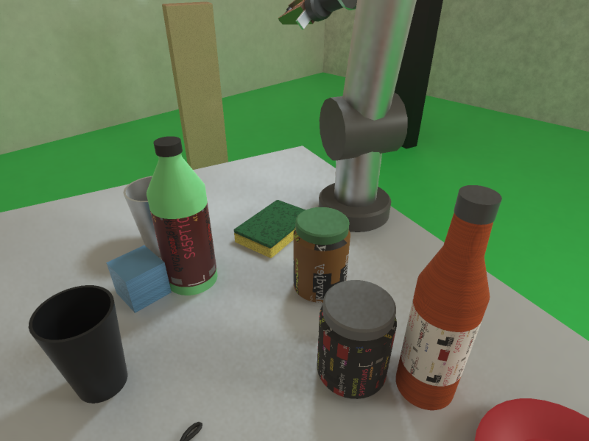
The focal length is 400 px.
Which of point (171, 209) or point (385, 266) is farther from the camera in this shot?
point (385, 266)

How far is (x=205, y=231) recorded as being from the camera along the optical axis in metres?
0.503

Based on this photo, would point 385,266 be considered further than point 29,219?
No

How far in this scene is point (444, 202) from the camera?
2.144 meters

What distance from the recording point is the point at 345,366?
1.241 ft

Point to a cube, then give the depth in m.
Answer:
(139, 278), 0.492 m

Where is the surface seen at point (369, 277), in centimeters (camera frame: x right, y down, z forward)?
(10.6, 8.1, 56.5)

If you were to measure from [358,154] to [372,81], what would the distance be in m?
0.111

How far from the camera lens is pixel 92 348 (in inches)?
14.13

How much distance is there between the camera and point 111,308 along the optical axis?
1.218ft

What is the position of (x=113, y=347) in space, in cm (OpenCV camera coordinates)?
(-17.4, 12.2, 38.3)

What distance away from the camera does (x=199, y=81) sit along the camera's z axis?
6.246 feet

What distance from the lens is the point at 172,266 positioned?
51.0 centimetres

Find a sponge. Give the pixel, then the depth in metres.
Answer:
(269, 228), 0.622 metres

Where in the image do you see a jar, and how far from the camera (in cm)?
(355, 338), 35.8 cm

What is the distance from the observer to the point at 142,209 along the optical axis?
54.5 centimetres

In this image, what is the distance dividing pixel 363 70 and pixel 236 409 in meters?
0.435

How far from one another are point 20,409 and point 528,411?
50.0 centimetres

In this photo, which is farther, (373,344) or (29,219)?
(29,219)

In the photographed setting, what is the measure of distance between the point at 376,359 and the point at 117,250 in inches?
17.15

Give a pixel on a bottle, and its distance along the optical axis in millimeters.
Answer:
(181, 220), 471 millimeters
